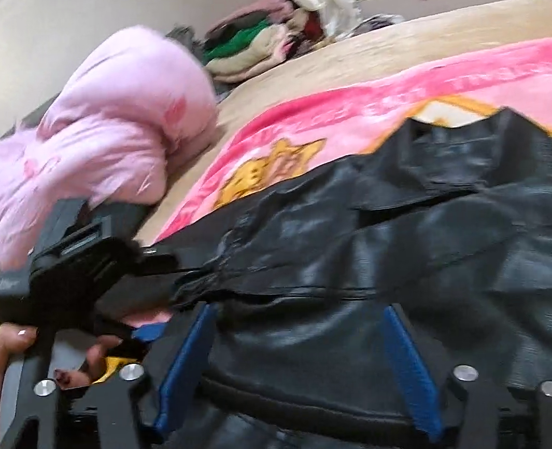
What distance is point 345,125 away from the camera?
1.711 feet

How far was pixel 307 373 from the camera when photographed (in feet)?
0.629

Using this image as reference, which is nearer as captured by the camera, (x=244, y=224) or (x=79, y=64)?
(x=244, y=224)

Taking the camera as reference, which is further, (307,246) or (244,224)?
(244,224)

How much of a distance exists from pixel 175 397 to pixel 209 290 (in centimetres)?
20.5

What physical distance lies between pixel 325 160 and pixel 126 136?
19.94 inches

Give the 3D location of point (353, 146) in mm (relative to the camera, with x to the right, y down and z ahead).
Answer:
(112, -115, 447)

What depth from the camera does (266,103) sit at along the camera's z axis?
104.9cm

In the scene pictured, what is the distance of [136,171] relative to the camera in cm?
69.7

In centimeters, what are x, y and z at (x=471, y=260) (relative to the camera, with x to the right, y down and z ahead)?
(12.7, 2.3, 17.8)

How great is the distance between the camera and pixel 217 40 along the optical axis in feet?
6.094

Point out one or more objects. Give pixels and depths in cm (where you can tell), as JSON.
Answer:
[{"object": "pink quilt", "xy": [110, 137], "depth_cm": 65.3}, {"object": "jacket", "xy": [509, 252]}]

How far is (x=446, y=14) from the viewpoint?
1034 mm

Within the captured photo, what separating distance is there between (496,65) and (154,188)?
0.797 metres

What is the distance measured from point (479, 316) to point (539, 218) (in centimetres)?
9.5

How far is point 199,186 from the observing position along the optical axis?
2.197 ft

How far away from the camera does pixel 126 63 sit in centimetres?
70.0

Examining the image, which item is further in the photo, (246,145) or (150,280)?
(246,145)
